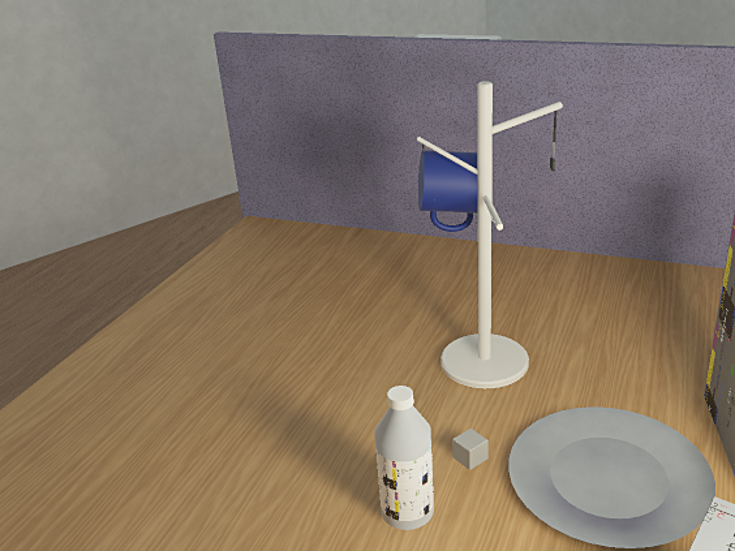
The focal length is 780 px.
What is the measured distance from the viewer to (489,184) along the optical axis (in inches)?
43.55

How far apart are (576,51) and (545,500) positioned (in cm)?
83.4

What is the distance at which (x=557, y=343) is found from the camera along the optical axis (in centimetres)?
130.0

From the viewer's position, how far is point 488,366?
4.043ft

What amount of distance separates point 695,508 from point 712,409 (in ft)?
0.691

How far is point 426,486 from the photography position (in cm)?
94.7

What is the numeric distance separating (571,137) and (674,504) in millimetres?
766

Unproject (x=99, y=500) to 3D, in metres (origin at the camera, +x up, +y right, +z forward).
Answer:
(-0.300, -0.356, 1.057)

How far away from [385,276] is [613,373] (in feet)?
1.683

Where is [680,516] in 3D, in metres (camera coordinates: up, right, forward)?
(-0.296, 0.384, 0.931)

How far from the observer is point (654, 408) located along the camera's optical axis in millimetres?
1131

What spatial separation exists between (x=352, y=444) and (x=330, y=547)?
0.188 meters

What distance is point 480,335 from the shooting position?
4.038 feet

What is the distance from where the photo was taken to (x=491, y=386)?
119.8 centimetres

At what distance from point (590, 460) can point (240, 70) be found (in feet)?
3.651

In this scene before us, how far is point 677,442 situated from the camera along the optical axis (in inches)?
41.16

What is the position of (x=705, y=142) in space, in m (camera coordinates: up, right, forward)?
(0.244, 0.620, 1.389)

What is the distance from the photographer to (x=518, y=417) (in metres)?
1.138
